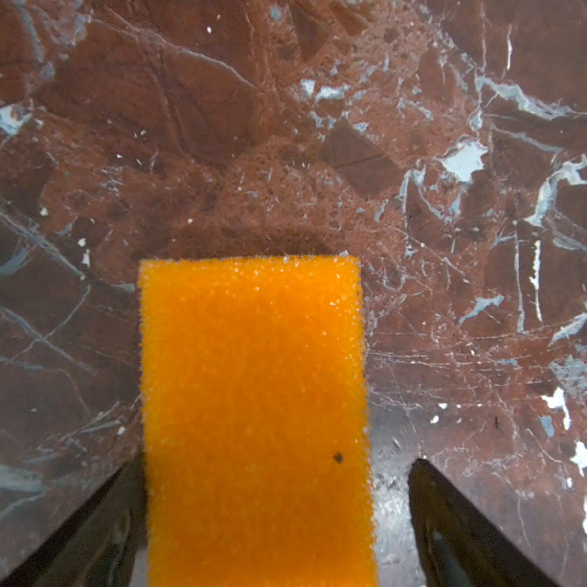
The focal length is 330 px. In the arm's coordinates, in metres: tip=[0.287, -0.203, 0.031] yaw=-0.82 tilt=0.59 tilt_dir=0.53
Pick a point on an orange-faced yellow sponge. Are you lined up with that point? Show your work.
Orange-faced yellow sponge: pixel (254, 390)
Going straight down, the gripper lands at: (271, 475)
Gap right in the image ≈ -0.005 m
Gap up in the image ≈ 0.024 m
Image right, in the arm's axes = (cos(yaw), sin(yaw)) = (cos(-0.82), sin(-0.82)) = (0.682, -0.731)
Image up, in the arm's axes = (-sin(yaw), cos(yaw)) = (0.731, 0.682)
Move = gap right * image right + gap up * image up = -0.005 * (0.682, -0.731) + 0.024 * (0.731, 0.682) = (0.014, 0.020) m
New position = tip + move = (0.287, -0.203) + (0.014, 0.020) = (0.301, -0.183) m
Length of the move = sqrt(0.014^2 + 0.020^2) = 0.024 m
Lined up (within 0.02 m)? 0.024 >= 0.02, so no
